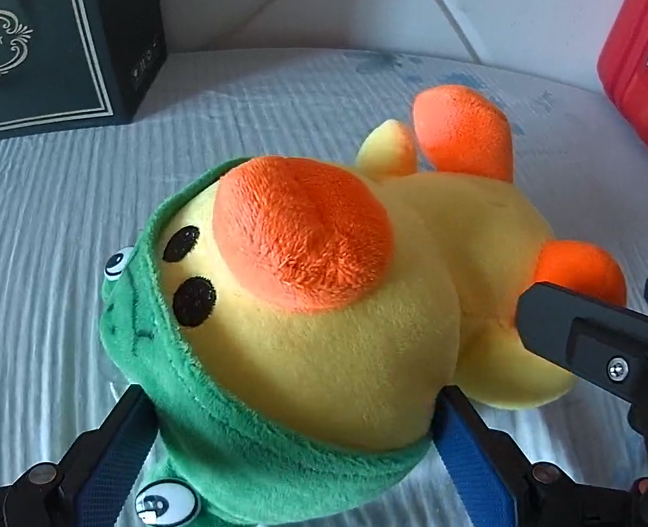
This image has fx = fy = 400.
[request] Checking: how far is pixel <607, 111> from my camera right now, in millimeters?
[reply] Approximately 360 millimeters.
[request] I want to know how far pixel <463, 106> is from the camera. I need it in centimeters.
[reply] About 13.6 centimeters.
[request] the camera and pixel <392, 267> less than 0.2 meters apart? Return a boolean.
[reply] true
